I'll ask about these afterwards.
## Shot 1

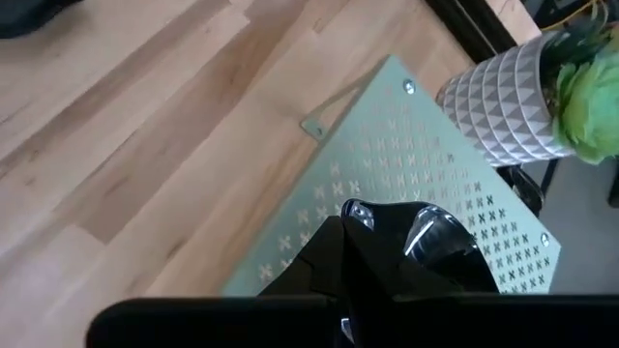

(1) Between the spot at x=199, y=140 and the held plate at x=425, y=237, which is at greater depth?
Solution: the spot at x=199, y=140
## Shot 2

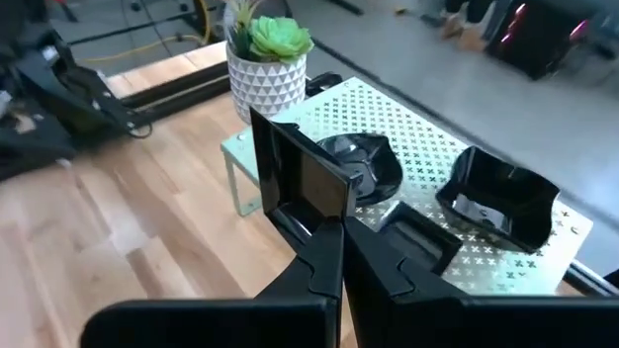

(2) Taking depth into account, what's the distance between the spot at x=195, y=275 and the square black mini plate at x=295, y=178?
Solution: 316 millimetres
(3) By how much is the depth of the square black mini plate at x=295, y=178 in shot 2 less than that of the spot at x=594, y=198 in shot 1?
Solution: 2029 millimetres
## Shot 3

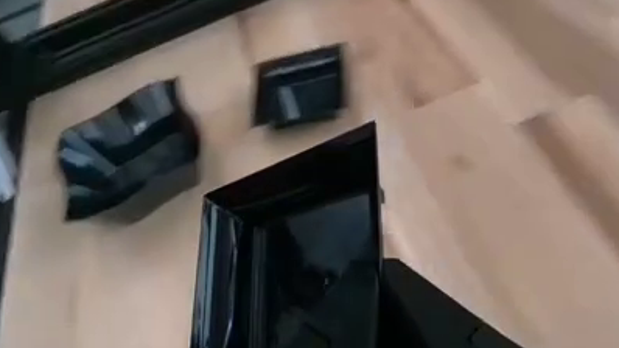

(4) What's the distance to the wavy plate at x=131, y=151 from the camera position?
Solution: 311 millimetres
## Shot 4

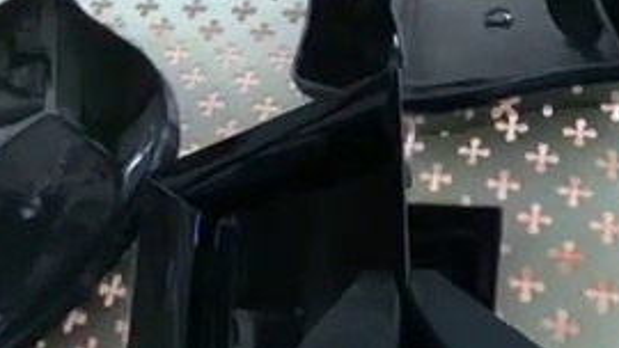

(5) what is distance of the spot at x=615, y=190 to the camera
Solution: 164 millimetres
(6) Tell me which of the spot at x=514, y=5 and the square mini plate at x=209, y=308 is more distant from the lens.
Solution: the spot at x=514, y=5
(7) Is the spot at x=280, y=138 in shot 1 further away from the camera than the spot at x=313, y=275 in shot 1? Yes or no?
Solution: yes
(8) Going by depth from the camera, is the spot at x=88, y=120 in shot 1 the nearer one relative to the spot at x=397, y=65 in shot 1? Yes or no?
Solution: no
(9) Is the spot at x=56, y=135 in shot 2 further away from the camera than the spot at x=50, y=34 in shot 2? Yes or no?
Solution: yes
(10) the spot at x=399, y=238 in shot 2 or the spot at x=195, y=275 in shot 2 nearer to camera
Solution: the spot at x=399, y=238 in shot 2
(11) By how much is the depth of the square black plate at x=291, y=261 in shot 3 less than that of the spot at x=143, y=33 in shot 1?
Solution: 126 millimetres
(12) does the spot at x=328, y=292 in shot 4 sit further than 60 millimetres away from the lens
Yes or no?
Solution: yes
